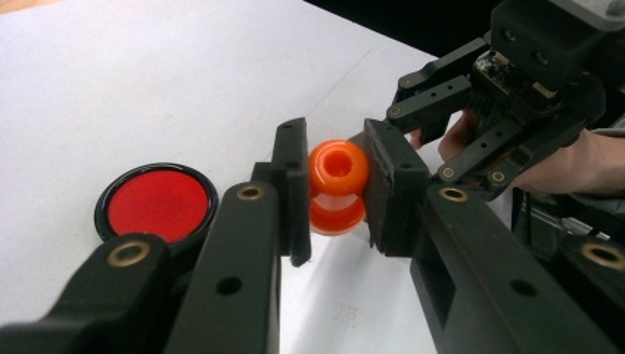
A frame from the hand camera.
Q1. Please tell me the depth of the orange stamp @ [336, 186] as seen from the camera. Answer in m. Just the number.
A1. 0.098

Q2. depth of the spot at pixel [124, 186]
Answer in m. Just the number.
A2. 0.196

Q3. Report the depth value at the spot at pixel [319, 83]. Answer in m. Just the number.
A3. 0.341

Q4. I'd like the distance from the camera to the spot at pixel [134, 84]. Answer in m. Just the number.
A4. 0.277

